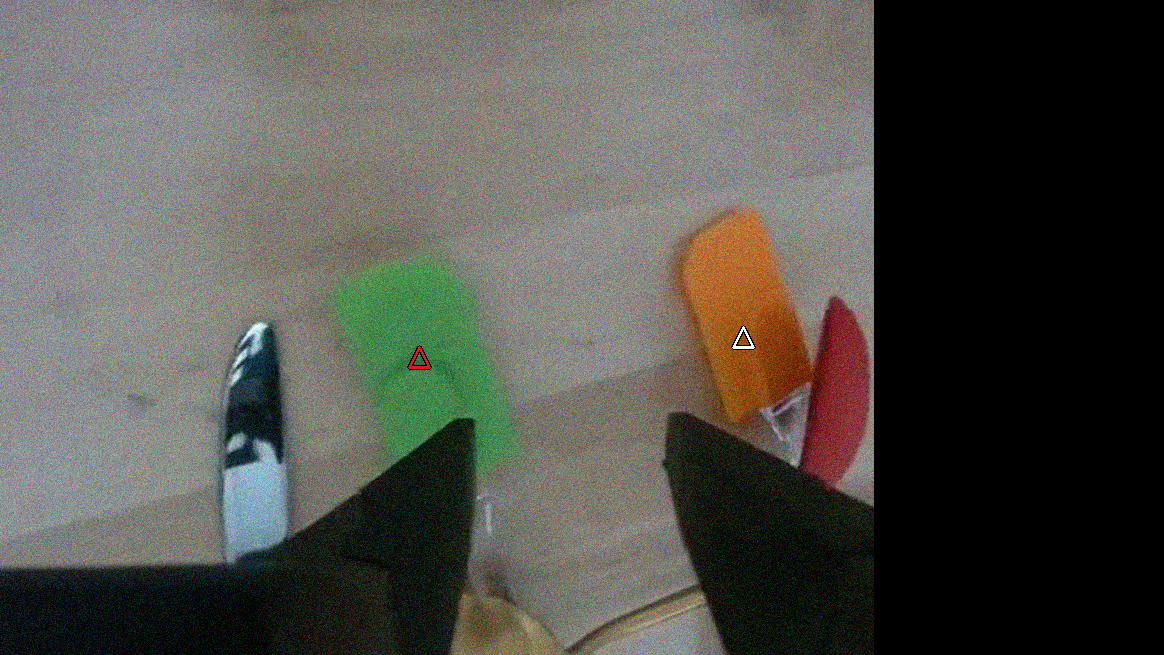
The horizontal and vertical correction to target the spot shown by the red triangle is 3 cm to the left and 0 cm up.
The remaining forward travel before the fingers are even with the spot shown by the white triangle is 7 cm.
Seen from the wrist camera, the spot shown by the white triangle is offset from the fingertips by 6 cm to the right.
